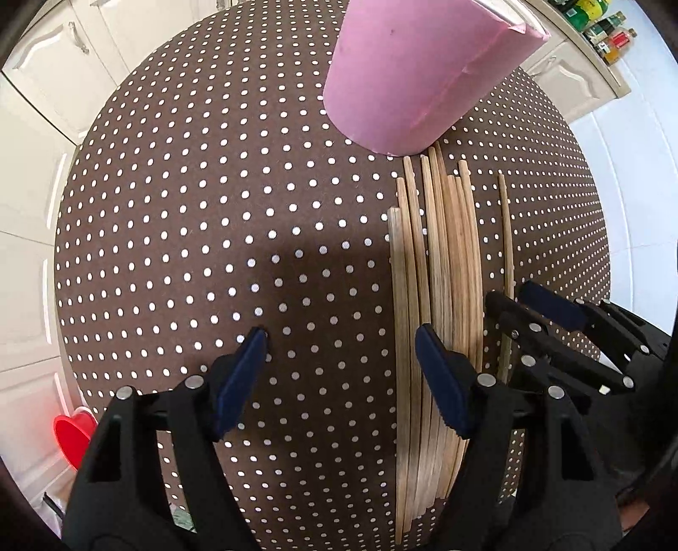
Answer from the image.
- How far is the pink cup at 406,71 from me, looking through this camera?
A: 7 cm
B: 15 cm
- A: 7 cm
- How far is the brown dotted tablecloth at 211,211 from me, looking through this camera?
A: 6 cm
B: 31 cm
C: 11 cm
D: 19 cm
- C: 11 cm
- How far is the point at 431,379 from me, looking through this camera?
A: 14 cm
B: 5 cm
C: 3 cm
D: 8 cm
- D: 8 cm
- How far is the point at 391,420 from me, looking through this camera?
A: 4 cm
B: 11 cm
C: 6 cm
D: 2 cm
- B: 11 cm
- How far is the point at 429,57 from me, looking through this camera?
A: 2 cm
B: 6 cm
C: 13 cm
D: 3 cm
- B: 6 cm
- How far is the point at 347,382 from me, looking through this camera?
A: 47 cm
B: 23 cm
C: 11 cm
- C: 11 cm
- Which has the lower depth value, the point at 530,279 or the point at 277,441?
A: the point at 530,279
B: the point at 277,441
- B: the point at 277,441
